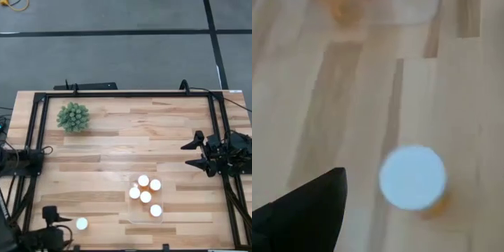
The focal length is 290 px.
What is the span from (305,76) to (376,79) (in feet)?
0.290

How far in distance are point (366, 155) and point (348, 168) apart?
0.022 metres

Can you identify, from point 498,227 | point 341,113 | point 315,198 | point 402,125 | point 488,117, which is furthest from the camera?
point 341,113

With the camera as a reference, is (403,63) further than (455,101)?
Yes

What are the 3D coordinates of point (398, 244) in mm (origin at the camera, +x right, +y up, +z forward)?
(18, -101, 245)

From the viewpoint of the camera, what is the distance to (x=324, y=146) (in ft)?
1.002

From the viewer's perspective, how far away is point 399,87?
12.04 inches

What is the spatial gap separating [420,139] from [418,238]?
9.0 cm

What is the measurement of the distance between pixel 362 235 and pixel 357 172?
0.059m

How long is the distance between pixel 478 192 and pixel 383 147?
0.322 ft

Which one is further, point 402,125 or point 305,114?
point 305,114

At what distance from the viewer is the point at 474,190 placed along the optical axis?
243 millimetres

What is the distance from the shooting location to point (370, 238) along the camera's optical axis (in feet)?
0.836

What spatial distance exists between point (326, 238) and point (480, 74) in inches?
9.58

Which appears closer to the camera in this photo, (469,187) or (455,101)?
(469,187)

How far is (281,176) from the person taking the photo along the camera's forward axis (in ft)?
1.003

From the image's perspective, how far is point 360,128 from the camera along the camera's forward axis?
301 millimetres

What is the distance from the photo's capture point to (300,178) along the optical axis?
0.980 feet

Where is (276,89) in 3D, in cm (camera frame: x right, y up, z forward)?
(-11.8, 4.3, 35.4)

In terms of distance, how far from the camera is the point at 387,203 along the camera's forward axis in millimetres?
262

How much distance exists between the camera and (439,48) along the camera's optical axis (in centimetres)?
31.0

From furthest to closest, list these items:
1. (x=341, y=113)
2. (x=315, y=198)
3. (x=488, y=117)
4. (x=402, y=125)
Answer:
(x=341, y=113) > (x=402, y=125) > (x=488, y=117) > (x=315, y=198)

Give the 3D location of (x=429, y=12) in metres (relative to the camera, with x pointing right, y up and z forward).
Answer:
(0.060, 0.133, 0.334)
